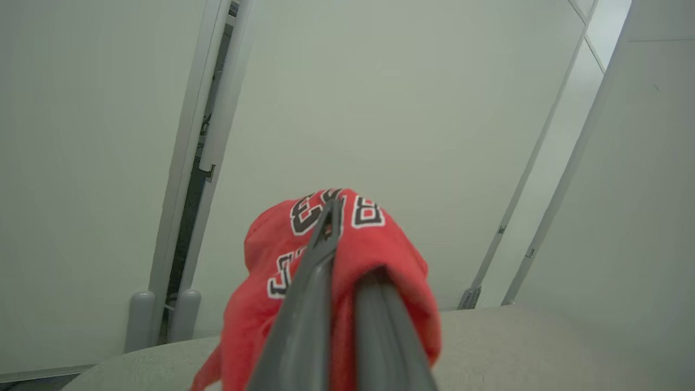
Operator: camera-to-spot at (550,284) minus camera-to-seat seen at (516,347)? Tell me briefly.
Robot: About 359mm further away.
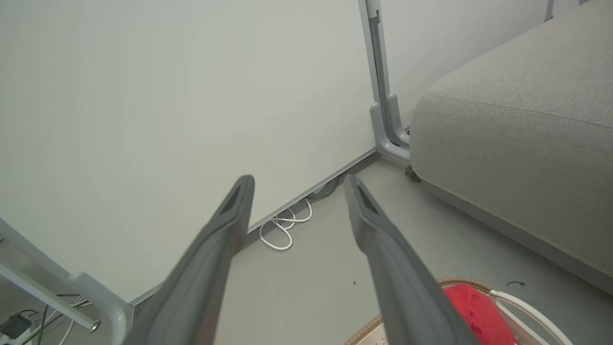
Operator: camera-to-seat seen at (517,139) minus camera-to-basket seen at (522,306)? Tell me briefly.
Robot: About 78mm further away.
